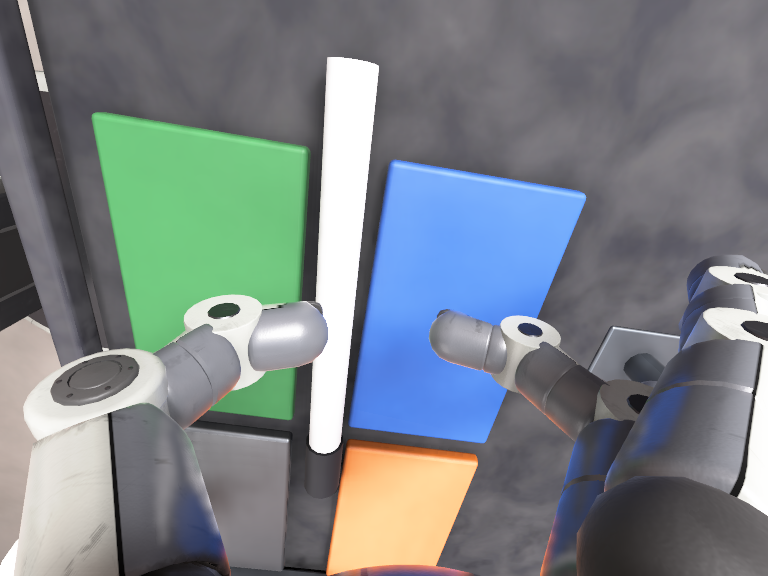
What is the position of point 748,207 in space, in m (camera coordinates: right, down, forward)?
(0.191, -0.042, 0.185)

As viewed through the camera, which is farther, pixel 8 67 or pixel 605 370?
pixel 605 370

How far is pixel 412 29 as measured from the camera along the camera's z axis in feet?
0.50

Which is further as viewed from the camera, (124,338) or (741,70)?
(124,338)

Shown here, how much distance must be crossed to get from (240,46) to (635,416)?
0.20m

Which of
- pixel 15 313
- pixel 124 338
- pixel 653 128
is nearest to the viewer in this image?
pixel 653 128

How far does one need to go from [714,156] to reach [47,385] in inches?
10.84

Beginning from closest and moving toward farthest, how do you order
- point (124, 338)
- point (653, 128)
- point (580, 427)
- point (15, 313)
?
point (580, 427) → point (653, 128) → point (124, 338) → point (15, 313)

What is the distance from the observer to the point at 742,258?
0.403 ft

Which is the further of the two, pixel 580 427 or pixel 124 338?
pixel 124 338

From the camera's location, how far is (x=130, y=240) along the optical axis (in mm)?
187

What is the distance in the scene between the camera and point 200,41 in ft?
0.51

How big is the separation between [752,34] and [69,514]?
0.28 meters

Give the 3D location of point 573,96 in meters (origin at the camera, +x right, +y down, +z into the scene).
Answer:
(0.088, -0.089, 0.163)

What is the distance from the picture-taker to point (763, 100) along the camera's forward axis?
16.3 centimetres

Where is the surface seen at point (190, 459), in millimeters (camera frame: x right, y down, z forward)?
(-44, 39, 80)

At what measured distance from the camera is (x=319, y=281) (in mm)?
185

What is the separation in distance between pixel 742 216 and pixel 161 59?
0.979 ft

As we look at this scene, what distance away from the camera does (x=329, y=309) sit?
0.616 ft

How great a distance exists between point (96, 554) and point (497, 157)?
190mm

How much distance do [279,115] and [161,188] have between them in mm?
69

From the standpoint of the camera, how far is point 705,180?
0.18m

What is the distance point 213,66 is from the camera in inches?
6.28
